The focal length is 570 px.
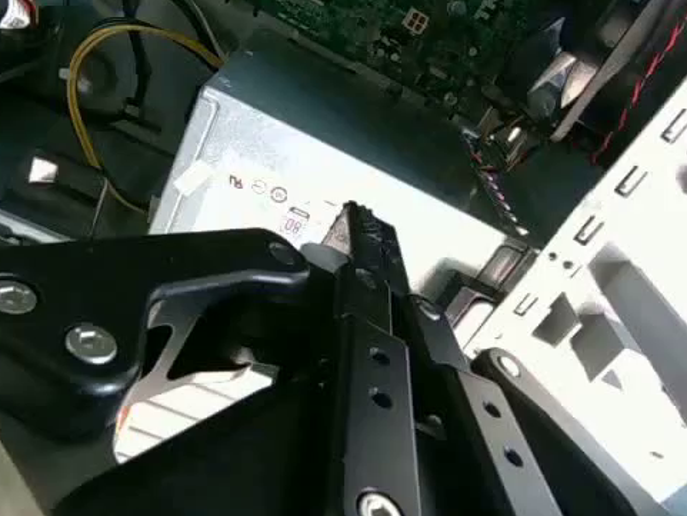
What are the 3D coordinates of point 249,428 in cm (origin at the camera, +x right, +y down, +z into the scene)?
(-1.3, 2.3, 7.7)

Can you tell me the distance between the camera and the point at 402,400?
3.41 inches

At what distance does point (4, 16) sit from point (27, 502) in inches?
10.82

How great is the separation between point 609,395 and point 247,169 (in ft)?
1.308

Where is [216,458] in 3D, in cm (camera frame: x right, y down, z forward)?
(-1.6, 2.5, 7.0)

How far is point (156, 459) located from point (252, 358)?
4.5cm

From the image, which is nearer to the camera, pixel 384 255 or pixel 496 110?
pixel 384 255

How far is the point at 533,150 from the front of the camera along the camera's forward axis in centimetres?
28.3

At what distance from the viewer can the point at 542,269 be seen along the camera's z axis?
0.220 m

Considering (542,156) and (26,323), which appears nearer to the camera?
(26,323)

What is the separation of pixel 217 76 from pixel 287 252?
0.122 metres

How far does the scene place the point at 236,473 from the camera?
69mm

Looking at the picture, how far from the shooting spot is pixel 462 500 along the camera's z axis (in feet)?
0.271

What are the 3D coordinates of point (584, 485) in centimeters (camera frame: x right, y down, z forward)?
(4.2, 3.9, 9.8)

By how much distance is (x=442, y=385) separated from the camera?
0.333ft

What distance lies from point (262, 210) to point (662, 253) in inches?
12.31

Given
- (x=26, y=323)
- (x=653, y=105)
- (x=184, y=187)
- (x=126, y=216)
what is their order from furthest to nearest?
1. (x=126, y=216)
2. (x=184, y=187)
3. (x=653, y=105)
4. (x=26, y=323)

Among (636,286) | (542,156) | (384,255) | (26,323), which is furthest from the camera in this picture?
(636,286)

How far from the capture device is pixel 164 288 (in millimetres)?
90

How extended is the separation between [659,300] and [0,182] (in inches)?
15.20

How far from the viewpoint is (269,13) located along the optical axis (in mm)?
320

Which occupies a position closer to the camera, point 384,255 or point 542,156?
point 384,255

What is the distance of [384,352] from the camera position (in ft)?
0.316
